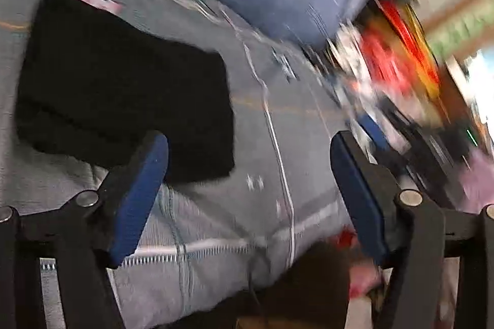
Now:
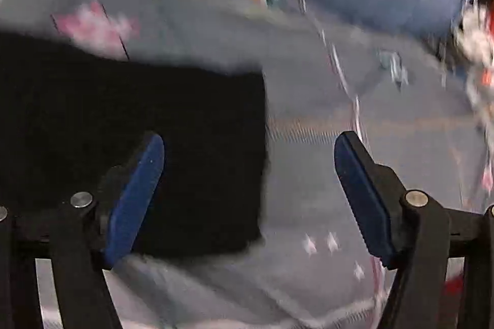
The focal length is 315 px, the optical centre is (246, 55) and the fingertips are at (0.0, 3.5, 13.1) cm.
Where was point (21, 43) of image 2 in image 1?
[71, 9]
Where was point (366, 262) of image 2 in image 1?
[282, 201]
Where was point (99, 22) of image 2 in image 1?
out of view
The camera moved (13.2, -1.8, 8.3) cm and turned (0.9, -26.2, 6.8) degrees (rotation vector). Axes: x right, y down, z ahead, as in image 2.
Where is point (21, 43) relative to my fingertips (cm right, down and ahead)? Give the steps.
In image 1: (71, 9)
Lens distortion: too large to triangulate
Estimated depth ≈ 21.4 cm
Right of the camera ≈ -18.9 cm
Down from the camera ≈ -1.0 cm
Offset = (right, down, depth) - fingertips = (-18.9, -1.0, 21.4) - (0.0, 3.5, 13.1) = (-18.9, -4.5, 8.3) cm
Between the fingers? no
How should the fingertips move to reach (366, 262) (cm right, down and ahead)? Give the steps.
In image 1: (282, 201)
Lens distortion: too large to triangulate
Estimated depth ≈ 26.8 cm
Right of the camera ≈ 13.0 cm
Down from the camera ≈ 22.5 cm
Offset = (right, down, depth) - fingertips = (13.0, 22.5, 26.8) - (0.0, 3.5, 13.1) = (13.0, 19.0, 13.7) cm
Between the fingers? no
